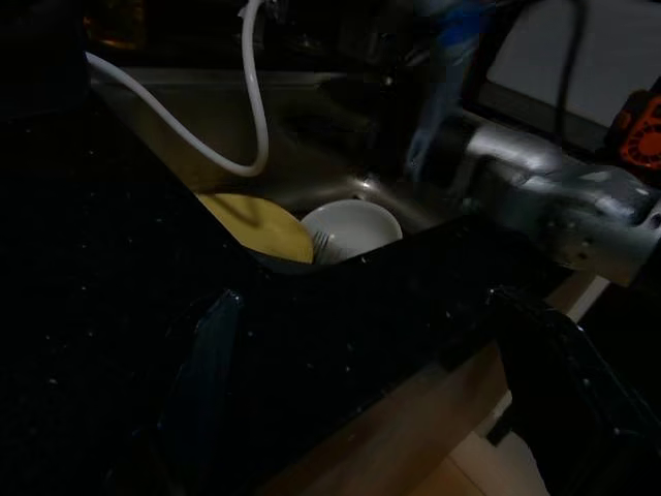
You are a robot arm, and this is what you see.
**How far from the camera would you say the white bowl seen at x=355, y=224 is in m? Just the number.**
0.603

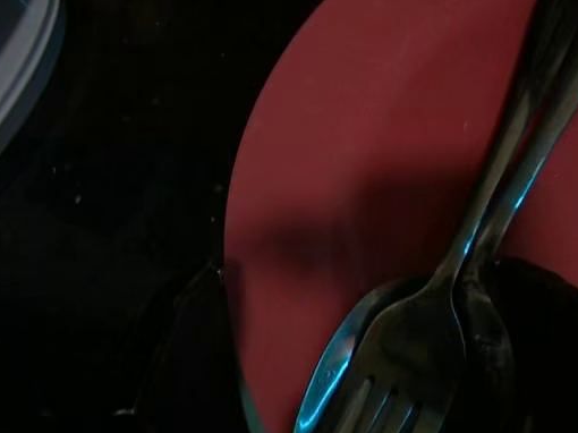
**How far from the camera would you say point x=534, y=93 is in m? Just the number.**
0.109

